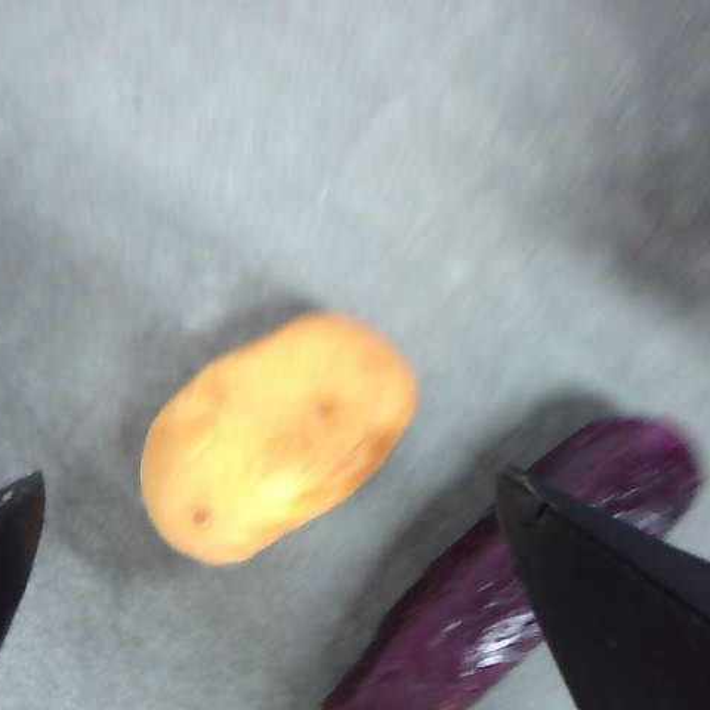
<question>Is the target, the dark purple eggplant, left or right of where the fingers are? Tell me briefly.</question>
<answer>Pretty sure it's right.</answer>
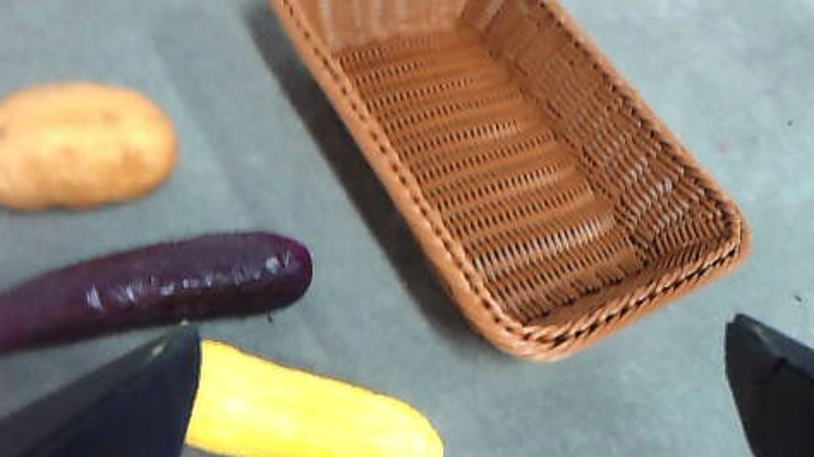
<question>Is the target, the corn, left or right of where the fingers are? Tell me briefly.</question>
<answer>Pretty sure it's left.</answer>
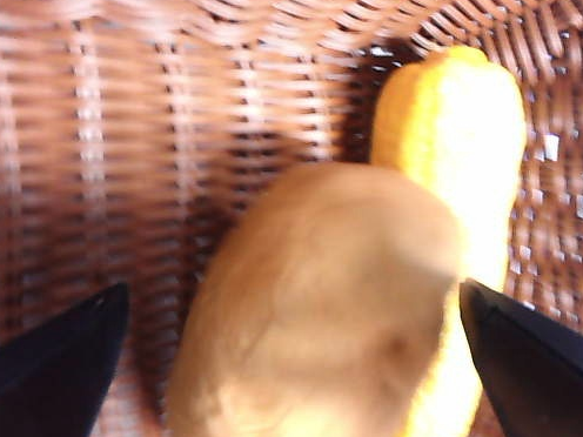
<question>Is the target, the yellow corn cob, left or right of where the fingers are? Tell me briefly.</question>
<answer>Pretty sure it's right.</answer>
